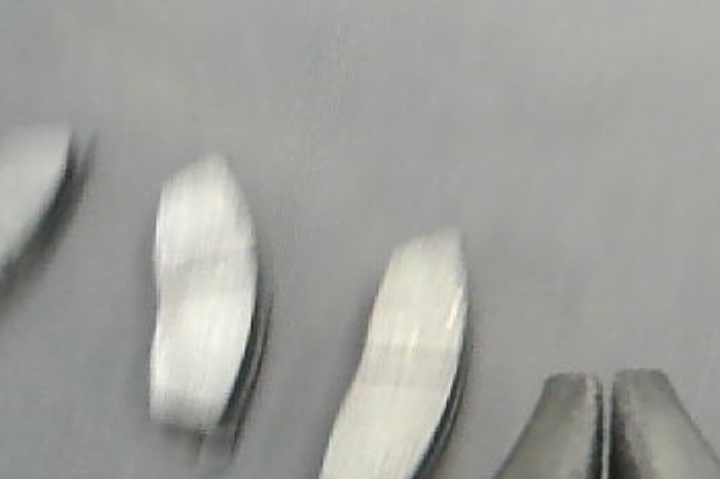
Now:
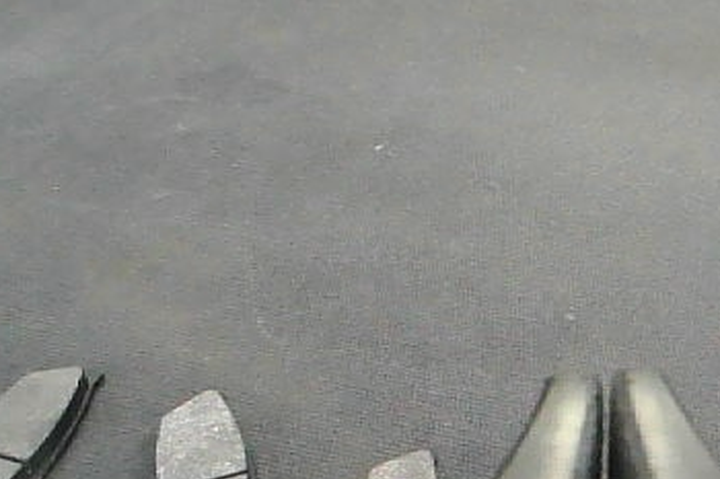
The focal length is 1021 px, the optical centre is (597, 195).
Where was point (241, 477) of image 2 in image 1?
[250, 261]
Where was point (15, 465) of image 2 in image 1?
[7, 235]
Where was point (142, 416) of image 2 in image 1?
[142, 181]
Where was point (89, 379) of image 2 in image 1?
[80, 138]
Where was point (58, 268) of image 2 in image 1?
[41, 11]
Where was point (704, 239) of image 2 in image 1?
out of view
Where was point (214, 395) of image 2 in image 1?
[220, 161]
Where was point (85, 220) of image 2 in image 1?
out of view
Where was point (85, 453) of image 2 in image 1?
[84, 221]
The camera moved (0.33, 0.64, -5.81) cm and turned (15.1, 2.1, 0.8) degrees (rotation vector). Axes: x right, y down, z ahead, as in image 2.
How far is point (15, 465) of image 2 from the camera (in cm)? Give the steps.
Same point in image 1: (7, 235)
Lens distortion: too large to triangulate
Estimated depth ≈ 39.7 cm
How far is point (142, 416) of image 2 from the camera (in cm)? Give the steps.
Same point in image 1: (142, 181)
Lens distortion: small
Corrected for the turn = (142, 181) rotated by (-15.1, -2.1, -0.8) degrees = (82, 465)
Parallax in x = 82 - 142 = -60 px
Pixels from centre = 82 - 597 = -515 px
Depth = (focal length · move right - pixels from centre · move ahead) / parallax = (1021 · 0.33 - (-515) · (-5.81)) / (-60) = (336.93 - 2992.15) / (-60) = -2655.22 / (-60) = 44.3 cm
